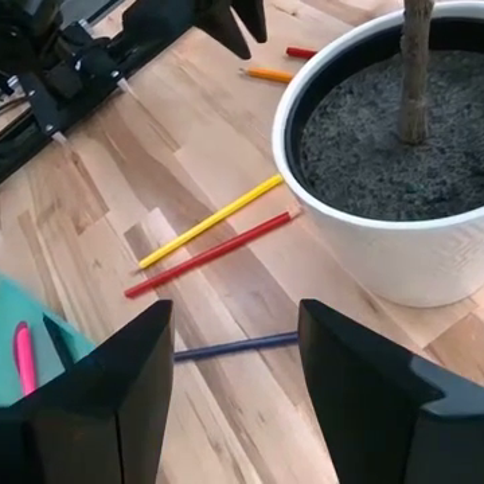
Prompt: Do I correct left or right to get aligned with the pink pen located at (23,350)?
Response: left

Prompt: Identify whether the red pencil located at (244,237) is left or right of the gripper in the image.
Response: right

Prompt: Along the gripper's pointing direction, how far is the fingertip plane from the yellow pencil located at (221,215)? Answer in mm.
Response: about 278 mm

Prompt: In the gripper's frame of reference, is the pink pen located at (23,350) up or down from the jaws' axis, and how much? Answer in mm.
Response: 178 mm down

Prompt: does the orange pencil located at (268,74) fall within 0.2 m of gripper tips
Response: no

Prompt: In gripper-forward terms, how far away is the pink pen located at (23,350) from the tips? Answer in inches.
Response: about 9.6 in

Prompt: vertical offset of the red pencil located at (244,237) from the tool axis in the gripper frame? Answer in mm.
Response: 69 mm down

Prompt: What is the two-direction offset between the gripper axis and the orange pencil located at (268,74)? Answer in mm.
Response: 59 mm right; 61 mm up

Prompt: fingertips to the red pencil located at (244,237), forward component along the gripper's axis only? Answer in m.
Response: about 0.251 m

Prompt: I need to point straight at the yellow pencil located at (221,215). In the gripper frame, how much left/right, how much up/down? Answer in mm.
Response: 7 mm right; 59 mm down

